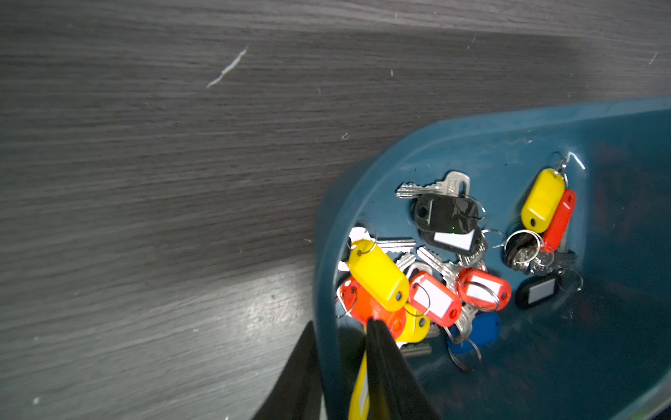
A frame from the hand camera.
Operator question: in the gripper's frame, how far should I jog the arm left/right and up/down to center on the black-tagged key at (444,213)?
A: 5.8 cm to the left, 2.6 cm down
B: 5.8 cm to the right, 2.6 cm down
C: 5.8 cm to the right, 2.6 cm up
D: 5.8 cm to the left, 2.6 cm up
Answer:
C: 5.8 cm to the right, 2.6 cm up
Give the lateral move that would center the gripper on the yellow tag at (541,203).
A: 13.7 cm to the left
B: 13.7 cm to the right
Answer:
B: 13.7 cm to the right
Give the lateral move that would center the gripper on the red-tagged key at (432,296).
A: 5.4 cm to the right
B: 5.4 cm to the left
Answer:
A: 5.4 cm to the right
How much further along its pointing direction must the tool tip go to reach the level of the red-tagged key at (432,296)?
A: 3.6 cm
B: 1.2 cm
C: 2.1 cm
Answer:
A: 3.6 cm
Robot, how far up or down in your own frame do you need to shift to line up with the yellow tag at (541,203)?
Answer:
1.7 cm up
